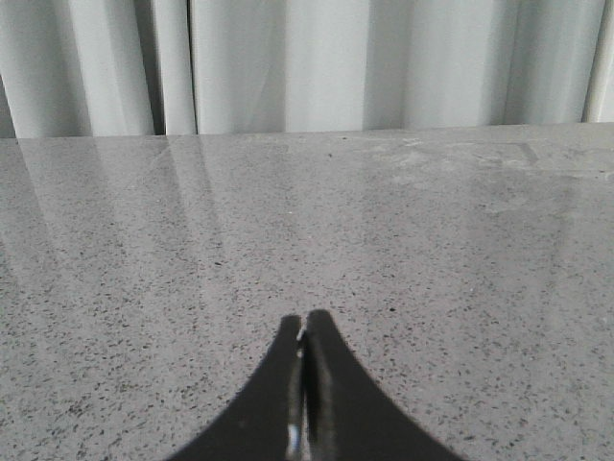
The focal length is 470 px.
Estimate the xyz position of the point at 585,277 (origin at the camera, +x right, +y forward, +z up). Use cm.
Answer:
(17.7, 30.0, -3.6)

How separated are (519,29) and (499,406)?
0.56 m

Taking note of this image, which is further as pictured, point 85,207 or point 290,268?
point 85,207

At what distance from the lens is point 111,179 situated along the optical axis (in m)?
0.50

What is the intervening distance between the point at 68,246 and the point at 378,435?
35.2 cm

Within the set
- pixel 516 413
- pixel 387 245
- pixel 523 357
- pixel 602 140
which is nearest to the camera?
pixel 516 413

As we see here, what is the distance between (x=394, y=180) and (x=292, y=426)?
0.42m

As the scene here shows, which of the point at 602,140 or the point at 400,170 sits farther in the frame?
the point at 602,140

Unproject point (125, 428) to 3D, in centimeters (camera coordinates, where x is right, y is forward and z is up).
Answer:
(-7.7, 20.5, -9.0)

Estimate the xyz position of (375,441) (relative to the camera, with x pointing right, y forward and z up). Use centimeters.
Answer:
(1.0, 6.4, -3.0)

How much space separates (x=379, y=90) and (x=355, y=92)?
3.4cm

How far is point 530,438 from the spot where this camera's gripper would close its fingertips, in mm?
131

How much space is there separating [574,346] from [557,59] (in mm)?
501

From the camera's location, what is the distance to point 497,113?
2.142 ft

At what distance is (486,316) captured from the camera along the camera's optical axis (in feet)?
0.88

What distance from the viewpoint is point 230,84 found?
2.083ft

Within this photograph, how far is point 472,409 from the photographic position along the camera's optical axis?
0.683ft

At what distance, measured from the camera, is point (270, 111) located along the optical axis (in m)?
0.66

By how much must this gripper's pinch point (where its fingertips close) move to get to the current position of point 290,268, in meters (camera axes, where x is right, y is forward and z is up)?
(-0.012, 0.205, -0.002)

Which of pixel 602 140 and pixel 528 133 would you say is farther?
pixel 528 133

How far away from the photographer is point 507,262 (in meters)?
0.32

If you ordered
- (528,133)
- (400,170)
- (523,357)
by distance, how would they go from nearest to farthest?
(523,357) → (400,170) → (528,133)

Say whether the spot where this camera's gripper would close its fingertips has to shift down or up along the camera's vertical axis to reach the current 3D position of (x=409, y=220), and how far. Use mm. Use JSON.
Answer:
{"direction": "up", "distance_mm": 31}

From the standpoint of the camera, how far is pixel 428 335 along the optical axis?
253mm

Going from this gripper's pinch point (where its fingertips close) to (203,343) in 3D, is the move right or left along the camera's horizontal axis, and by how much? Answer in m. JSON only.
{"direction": "left", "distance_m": 0.057}

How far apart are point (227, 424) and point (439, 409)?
0.17m

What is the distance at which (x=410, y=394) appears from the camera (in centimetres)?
21.7
